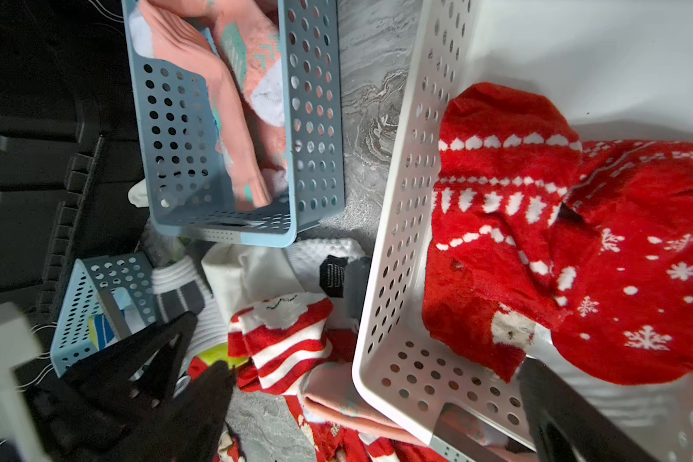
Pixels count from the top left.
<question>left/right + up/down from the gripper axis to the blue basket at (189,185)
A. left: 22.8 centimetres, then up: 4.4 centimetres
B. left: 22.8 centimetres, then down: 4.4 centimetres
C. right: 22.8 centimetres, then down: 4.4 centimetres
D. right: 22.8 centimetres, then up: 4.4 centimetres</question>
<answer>B</answer>
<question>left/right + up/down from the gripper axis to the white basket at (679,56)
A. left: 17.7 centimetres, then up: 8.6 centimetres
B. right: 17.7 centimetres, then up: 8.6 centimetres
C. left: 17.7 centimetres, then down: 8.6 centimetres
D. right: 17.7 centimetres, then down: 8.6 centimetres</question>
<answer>B</answer>
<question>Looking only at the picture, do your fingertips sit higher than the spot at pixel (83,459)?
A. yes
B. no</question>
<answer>A</answer>
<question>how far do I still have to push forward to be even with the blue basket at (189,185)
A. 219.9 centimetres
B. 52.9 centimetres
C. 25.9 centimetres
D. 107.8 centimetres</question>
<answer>C</answer>
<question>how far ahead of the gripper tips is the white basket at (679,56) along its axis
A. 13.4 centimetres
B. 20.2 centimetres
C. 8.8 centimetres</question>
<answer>A</answer>
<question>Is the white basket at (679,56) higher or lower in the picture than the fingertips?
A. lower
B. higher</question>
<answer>B</answer>
